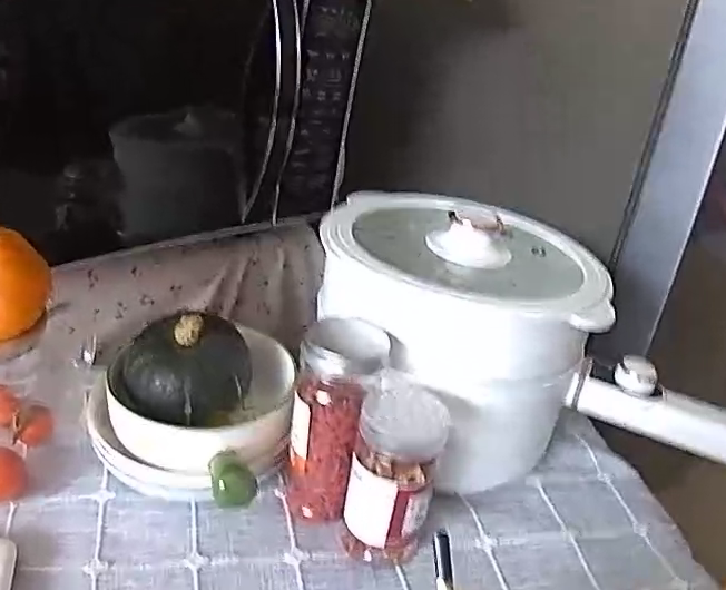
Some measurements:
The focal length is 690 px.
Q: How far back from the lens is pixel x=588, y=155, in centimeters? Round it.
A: 70 centimeters
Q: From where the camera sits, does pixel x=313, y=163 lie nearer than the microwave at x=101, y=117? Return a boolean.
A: false
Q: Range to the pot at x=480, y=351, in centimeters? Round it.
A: 47 centimeters
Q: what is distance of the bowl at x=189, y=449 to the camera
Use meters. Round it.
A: 0.46 meters
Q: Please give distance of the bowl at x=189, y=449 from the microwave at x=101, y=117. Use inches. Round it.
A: 11 inches
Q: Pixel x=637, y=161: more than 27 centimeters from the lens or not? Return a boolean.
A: true
